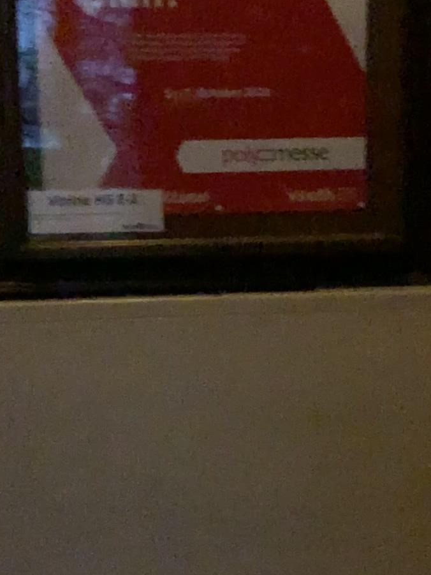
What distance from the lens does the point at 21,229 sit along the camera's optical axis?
1.88 metres

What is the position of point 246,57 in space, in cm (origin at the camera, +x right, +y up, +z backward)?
(6, 44, -193)

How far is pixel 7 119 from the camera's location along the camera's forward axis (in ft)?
6.30

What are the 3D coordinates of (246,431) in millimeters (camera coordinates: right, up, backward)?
(60, -272, -1935)

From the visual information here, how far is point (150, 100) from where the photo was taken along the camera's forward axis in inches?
76.2

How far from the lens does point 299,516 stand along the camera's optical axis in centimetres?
197

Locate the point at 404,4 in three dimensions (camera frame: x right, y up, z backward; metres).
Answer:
(0.35, 0.52, -1.84)

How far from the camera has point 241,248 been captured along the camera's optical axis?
6.22 ft

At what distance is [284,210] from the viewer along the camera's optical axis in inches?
77.0

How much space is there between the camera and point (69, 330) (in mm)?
1901

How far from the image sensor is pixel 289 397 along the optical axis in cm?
193

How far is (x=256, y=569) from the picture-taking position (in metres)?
1.99
